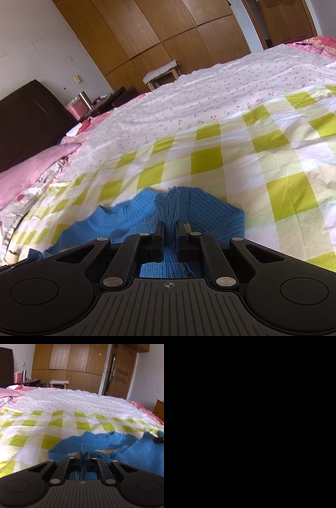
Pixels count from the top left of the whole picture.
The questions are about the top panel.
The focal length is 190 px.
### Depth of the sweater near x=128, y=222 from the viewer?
Somewhere near 29.3 centimeters.

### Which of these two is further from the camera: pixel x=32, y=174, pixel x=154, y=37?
Looks like pixel x=154, y=37.

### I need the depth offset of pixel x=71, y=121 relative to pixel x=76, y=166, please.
Around 69.1 centimeters deeper.

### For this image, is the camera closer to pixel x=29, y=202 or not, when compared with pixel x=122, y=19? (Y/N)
Y

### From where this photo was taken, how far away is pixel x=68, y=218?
That's 41.3 centimeters.

